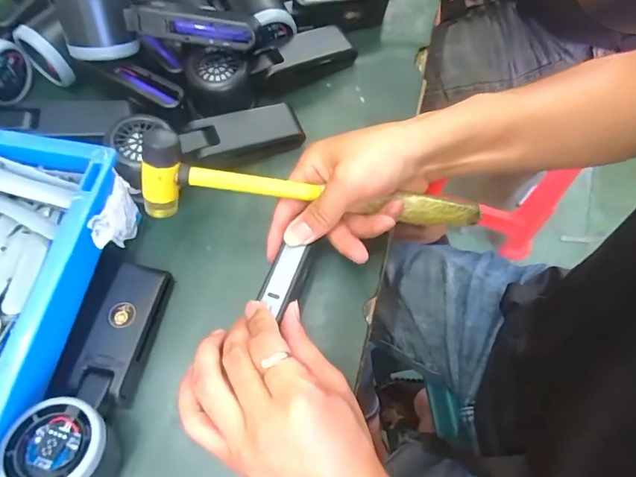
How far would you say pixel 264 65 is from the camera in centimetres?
41.2

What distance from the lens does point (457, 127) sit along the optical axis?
0.330m

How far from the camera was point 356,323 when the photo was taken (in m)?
0.358

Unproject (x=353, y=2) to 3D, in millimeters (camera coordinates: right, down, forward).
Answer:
(36, -238, 449)

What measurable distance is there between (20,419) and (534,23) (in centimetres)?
78.4

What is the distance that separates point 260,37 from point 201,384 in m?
0.320

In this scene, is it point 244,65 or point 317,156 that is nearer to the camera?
point 317,156

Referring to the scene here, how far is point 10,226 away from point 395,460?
0.574 meters

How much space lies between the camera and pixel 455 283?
56.7 cm

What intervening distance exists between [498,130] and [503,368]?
26.1 cm

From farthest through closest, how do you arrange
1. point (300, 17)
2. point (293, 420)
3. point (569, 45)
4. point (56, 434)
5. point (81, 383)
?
point (569, 45) → point (300, 17) → point (81, 383) → point (56, 434) → point (293, 420)

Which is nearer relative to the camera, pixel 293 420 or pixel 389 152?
pixel 293 420

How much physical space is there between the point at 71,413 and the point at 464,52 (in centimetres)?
68.9

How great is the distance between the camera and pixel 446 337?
1.797ft

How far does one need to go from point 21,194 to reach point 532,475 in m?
0.478

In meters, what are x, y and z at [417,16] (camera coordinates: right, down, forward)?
(0.112, -0.249, 0.498)

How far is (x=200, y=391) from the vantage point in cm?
25.9

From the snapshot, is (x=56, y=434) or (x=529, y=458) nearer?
(x=56, y=434)

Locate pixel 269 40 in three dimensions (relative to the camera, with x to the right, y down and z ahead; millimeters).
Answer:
(-47, -190, 429)

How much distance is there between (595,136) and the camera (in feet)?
1.157

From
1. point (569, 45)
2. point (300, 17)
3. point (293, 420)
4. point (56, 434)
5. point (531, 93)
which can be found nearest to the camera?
point (293, 420)

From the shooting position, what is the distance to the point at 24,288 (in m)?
0.289

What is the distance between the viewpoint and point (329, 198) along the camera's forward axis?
12.44 inches
